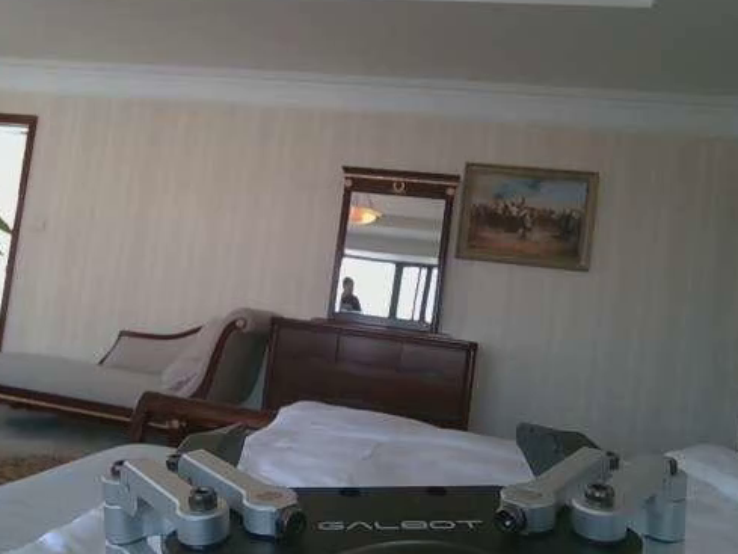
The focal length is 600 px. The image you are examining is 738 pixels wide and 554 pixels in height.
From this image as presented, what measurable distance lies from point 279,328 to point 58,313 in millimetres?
1797

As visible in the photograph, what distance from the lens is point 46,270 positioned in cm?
407.3

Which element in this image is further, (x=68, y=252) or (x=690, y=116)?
(x=68, y=252)

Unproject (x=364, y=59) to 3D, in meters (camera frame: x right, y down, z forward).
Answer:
(-0.031, -1.298, 3.594)

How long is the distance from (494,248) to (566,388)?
0.946m

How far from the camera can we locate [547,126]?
12.212 ft

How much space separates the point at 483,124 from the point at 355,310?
55.66 inches

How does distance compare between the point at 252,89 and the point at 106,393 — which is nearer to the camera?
the point at 106,393

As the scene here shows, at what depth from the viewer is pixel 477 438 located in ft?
5.209

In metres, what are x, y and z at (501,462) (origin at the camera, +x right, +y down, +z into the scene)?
(0.292, 0.410, 1.302)

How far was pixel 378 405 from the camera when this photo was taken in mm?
3205

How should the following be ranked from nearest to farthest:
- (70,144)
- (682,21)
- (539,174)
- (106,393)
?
(682,21) < (106,393) < (539,174) < (70,144)

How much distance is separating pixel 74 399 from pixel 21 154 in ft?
6.833

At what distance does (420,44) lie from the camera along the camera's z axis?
10.992 ft

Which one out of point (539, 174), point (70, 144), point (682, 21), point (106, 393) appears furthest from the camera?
point (70, 144)

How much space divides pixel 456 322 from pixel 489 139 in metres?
1.159

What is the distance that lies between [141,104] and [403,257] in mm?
2127

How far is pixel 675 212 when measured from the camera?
3571 millimetres

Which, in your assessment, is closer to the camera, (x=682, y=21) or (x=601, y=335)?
(x=682, y=21)

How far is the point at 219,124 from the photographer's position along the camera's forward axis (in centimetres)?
401.0

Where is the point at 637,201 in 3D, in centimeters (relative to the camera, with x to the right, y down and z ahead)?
(160.1, -44.9, 360.6)

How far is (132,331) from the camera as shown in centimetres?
390.0

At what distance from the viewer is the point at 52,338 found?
4.014 meters
